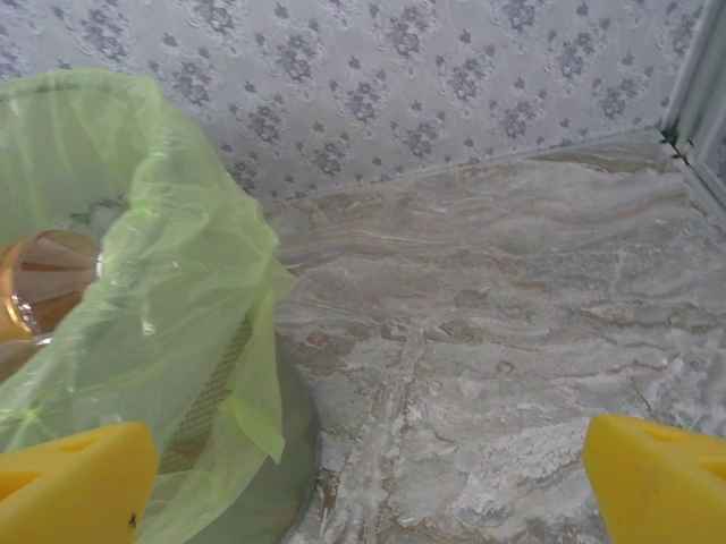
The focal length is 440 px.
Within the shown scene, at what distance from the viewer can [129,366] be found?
12.0 cm

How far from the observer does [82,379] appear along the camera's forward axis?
11.3cm

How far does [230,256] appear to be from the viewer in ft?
0.527

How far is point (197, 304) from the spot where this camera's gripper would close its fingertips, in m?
0.075

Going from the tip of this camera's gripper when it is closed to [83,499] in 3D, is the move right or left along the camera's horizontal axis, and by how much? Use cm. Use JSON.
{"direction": "left", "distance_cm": 4.8}

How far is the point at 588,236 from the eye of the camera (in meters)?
0.441

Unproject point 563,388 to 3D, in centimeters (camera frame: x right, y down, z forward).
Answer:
(16.1, 9.4, 35.6)

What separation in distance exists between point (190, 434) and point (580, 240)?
15.86 inches

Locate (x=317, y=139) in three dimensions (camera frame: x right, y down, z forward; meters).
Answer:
(-0.057, -0.159, 0.531)

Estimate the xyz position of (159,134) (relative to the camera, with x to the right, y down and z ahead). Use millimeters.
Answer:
(-78, -52, 166)

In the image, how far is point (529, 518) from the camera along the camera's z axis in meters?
0.307

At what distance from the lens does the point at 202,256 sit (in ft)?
0.485

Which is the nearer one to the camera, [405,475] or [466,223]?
[405,475]

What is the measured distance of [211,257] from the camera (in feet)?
0.496

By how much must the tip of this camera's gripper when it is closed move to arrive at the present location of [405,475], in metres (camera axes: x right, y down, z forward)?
(0.031, 0.122, 0.248)

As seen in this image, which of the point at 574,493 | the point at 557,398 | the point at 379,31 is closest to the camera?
the point at 574,493

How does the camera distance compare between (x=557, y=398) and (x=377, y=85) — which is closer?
(x=557, y=398)

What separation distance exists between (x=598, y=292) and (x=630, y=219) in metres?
0.100

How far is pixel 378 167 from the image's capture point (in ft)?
1.860

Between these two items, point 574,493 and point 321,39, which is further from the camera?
point 321,39

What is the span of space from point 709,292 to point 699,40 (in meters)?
0.277

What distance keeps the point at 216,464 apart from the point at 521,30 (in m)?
0.472

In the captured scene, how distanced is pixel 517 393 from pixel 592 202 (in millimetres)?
234

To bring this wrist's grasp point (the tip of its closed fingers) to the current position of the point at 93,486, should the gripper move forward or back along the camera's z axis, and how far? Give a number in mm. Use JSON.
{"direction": "back", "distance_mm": 18}

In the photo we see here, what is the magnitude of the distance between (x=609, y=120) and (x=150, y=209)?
55.9 cm

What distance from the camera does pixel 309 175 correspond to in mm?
571

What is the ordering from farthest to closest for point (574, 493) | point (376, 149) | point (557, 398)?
point (376, 149) → point (557, 398) → point (574, 493)
